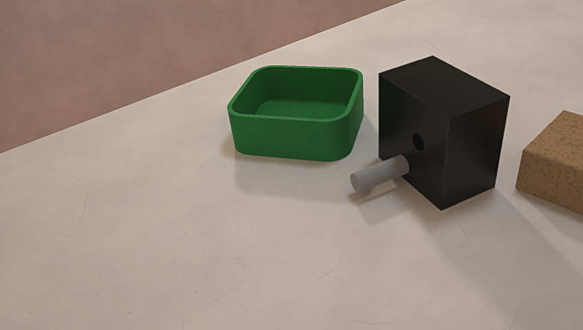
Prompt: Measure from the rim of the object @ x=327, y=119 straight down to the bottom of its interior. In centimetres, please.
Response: 3.0 cm

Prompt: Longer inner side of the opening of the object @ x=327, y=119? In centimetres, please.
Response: 8.4 cm

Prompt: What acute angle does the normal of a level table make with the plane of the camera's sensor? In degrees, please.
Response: 36°

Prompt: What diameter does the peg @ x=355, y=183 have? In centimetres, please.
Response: 1.3 cm

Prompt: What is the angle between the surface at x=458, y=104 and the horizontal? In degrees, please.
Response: 0°

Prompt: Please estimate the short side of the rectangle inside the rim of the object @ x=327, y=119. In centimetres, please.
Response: 7.4 cm

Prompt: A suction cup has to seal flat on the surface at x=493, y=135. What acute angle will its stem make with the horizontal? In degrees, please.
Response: 0°

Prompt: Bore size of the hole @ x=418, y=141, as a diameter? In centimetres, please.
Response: 1.1 cm

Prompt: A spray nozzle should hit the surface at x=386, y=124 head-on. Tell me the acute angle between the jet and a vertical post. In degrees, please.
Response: 90°

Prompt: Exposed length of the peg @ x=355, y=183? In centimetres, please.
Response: 3.6 cm

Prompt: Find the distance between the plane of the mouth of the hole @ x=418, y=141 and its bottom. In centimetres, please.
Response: 0.4 cm

